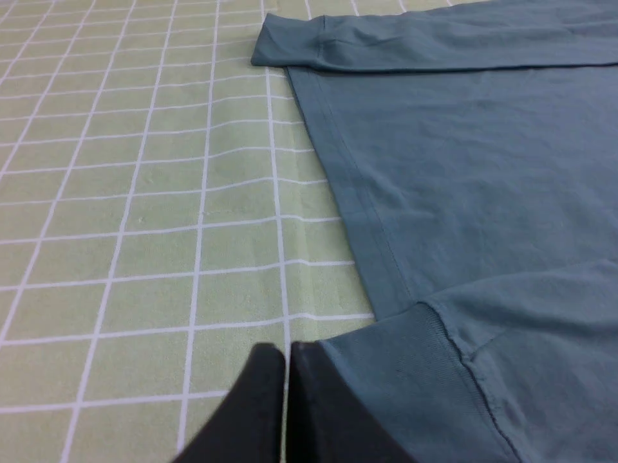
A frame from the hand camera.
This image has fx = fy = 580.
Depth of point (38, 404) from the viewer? About 25.5 centimetres.
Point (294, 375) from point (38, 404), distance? About 20.2 centimetres.
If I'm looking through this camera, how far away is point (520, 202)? About 35.6 centimetres.
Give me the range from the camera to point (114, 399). About 25.6 centimetres.
